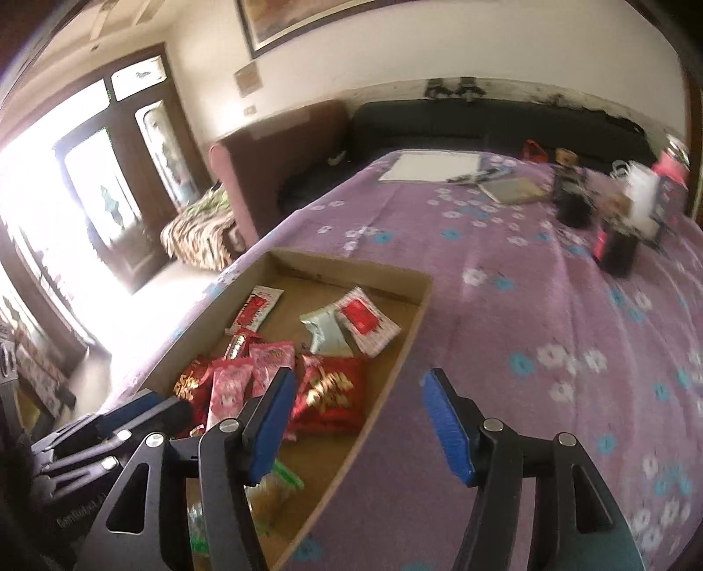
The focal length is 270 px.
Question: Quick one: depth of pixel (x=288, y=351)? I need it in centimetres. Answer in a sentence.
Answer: The depth is 22.7 centimeters.

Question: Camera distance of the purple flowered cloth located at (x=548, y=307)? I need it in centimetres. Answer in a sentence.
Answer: It's 21.0 centimeters away.

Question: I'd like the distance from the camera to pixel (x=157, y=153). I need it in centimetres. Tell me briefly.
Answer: Roughly 199.8 centimeters from the viewpoint.

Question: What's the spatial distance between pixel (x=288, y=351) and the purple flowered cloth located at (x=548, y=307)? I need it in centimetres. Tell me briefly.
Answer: Approximately 24.4 centimeters.

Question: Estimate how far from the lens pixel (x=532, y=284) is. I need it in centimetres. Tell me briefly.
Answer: 23.4 centimeters.

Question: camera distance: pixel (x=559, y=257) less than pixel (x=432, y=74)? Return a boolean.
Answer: true

